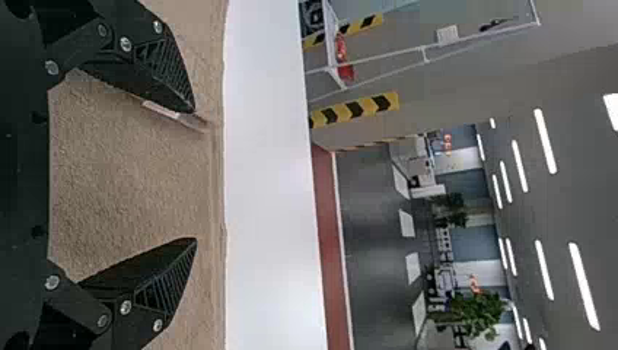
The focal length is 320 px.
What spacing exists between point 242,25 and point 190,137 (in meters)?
0.207

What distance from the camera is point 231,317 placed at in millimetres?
299

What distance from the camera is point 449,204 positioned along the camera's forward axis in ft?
40.140

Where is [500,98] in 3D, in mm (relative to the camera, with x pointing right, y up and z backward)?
(1289, 518, -2166)

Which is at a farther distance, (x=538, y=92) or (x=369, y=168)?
(x=369, y=168)

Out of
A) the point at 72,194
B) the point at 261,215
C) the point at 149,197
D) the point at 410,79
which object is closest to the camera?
the point at 72,194

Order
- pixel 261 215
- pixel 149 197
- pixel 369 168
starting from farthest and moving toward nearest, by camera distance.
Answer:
pixel 369 168
pixel 261 215
pixel 149 197

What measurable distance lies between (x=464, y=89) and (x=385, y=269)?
3.313m

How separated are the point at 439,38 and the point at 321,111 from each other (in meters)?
0.909

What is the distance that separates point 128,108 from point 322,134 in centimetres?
233.8

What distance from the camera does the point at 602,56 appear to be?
1.747 metres

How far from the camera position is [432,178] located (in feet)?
29.338

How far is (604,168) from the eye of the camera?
3679mm

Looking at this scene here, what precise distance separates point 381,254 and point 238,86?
4.527 meters

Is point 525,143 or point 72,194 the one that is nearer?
point 72,194

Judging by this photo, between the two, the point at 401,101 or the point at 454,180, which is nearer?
the point at 401,101

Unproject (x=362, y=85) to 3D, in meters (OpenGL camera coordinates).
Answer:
(0.335, 0.611, -2.190)

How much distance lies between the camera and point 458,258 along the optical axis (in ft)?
38.885

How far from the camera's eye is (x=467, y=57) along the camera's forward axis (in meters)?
1.942

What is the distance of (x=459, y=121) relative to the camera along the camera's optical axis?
8.301 feet

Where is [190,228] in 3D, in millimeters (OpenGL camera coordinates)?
(-102, -45, -261)

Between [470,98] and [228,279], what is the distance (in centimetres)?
222.6

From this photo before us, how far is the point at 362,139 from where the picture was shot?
2.727 metres
